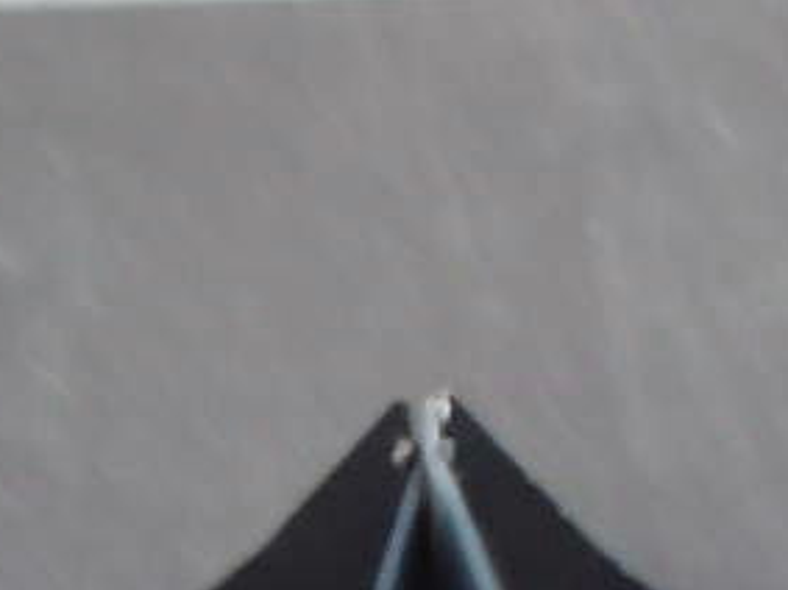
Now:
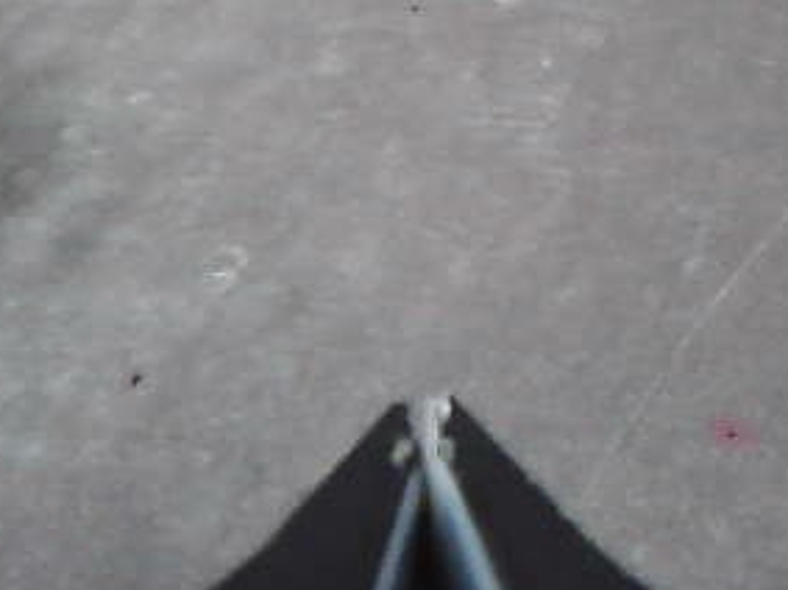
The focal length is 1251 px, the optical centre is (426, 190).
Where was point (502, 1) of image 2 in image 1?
[9, 248]
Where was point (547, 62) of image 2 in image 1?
[57, 321]
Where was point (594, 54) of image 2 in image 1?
[100, 307]
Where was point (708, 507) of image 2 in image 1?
out of view
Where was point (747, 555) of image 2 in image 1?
out of view
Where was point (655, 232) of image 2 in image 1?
[164, 506]
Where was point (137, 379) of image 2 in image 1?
out of view
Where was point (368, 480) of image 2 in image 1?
on the gripper
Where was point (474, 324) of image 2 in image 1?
out of view
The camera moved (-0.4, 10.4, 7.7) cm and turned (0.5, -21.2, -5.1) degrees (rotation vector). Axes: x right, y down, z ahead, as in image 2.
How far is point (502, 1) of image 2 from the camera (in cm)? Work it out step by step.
Match in image 1: (9, 248)
Lens distortion: small
With the camera's turn undone = (9, 248) rotated by (-0.5, 21.2, 5.1) degrees = (482, 241)
Disparity in y = 241 - 1 = 240 px
Pixels from centre = 241 - 190 = 51 px
Depth = (focal length * move down - pixels from centre * move ahead) / disparity = (1251 * 10.4 - 51 * 7.7) / 240 = (13010.4 - 392.7) / 240 = 12617.7 / 240 = 52.6 cm
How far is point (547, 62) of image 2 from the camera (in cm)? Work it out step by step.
Match in image 1: (57, 321)
Lens distortion: small
With the camera's turn undone = (57, 321) rotated by (-0.5, 21.2, 5.1) degrees = (519, 315)
Disparity in y = 315 - 62 = 253 px
Pixels from centre = 315 - 190 = 125 px
Depth = (focal length * move down - pixels from centre * move ahead) / disparity = (1251 * 10.4 - 125 * 7.7) / 253 = (13010.4 - 962.5) / 253 = 12047.9 / 253 = 47.6 cm
